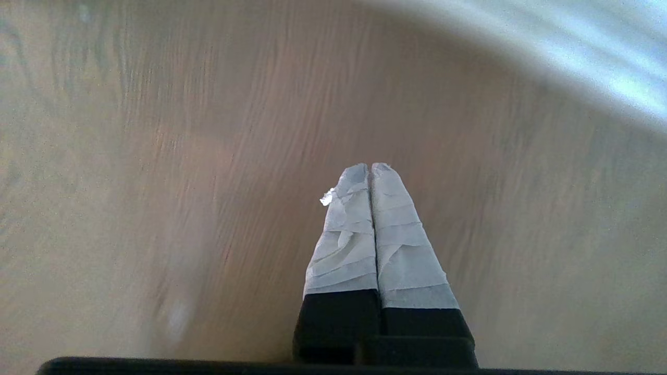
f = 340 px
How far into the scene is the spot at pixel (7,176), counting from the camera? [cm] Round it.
37
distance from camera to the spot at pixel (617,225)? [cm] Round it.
73
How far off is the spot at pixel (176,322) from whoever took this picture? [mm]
506
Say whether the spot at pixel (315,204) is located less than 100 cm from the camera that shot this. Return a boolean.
true
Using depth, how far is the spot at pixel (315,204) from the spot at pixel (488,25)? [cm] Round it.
31
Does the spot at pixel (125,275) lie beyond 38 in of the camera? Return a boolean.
false
